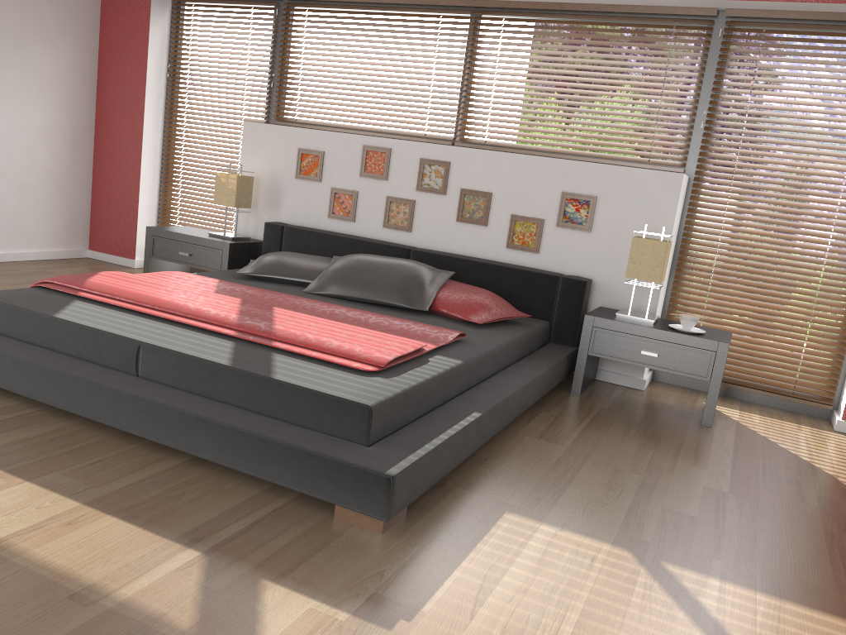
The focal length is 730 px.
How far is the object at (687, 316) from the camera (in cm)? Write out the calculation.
Edges: (669, 316), (703, 317)
Real size ≈ 17.3 cm
Size in pixels = √((703 − 669)² + (317 − 316)²) = 34 px
Distance from the camera = focal length × real size ÷ size in pixels = 730 × 17.3 ÷ 34 = 371.4 cm
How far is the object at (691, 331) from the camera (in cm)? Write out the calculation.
Edges: (668, 326), (705, 332)
Real size ≈ 18.8 cm
Size in pixels = √((705 − 668)² + (332 − 326)²) = 37 px
Distance from the camera = focal length × real size ÷ size in pixels = 730 × 18.8 ÷ 37 = 370.9 cm
